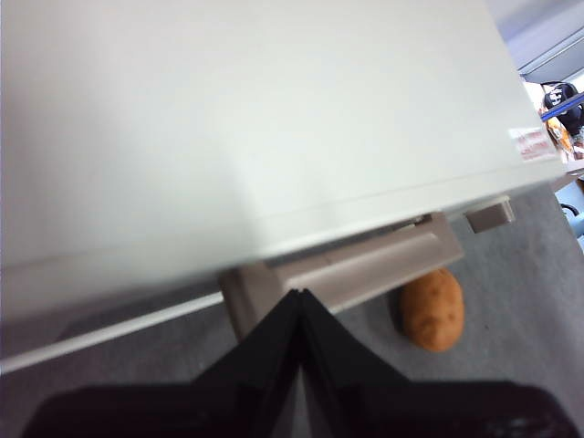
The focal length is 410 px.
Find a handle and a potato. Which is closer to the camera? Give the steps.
Handle: at (365, 265), depth ~ 17.5 cm
Potato: at (432, 310), depth ~ 40.3 cm
Comparison: 17.5 < 40.3
Closer to the camera: handle
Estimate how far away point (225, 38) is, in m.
0.155
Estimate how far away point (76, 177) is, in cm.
10.9
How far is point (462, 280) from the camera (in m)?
0.524
